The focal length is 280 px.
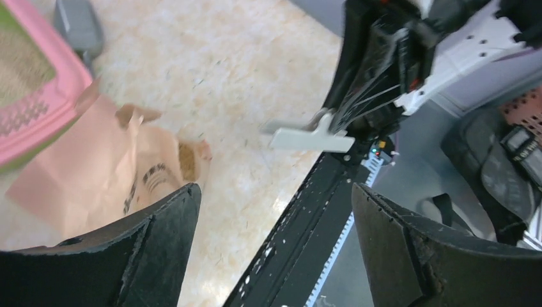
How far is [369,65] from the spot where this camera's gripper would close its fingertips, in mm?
140

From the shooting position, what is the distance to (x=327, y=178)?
59.8 centimetres

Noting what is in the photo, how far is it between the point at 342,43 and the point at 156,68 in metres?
0.466

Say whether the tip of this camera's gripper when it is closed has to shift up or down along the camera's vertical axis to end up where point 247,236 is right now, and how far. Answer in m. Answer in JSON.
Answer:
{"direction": "down", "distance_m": 0.134}

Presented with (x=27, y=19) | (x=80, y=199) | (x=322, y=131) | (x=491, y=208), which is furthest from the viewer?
(x=491, y=208)

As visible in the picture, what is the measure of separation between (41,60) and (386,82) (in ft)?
1.980

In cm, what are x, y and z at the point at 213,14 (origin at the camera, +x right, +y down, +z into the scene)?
(-15.1, -34.0, 67.1)

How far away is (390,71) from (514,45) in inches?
12.73

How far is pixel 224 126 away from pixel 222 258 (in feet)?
0.844

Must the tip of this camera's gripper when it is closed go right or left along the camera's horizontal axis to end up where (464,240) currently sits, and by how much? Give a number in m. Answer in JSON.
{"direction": "right", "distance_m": 0.054}

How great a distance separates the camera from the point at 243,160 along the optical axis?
561 mm

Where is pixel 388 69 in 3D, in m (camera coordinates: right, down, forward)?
(0.095, -0.071, 0.231)

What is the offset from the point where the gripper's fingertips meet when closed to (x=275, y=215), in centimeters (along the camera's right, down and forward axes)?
(-0.1, 10.1, 39.1)

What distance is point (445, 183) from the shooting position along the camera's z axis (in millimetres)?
684

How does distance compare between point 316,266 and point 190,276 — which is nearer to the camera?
point 190,276

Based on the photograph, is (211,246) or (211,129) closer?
(211,246)

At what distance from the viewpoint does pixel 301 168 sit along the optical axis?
59.2 cm

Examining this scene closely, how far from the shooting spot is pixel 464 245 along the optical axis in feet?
0.234

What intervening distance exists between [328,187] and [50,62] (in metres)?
0.531

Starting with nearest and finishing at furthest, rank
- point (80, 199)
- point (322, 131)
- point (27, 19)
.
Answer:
point (80, 199)
point (322, 131)
point (27, 19)

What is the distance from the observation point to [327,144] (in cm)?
30.3

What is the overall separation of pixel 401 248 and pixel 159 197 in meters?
0.287

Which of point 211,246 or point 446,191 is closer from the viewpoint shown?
point 211,246

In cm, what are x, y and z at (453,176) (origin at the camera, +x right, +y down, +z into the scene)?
(45.4, 5.9, 69.8)

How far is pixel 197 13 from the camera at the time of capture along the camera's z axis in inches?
25.97

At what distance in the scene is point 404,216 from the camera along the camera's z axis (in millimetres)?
98

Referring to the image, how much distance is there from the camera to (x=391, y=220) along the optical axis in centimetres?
9.7
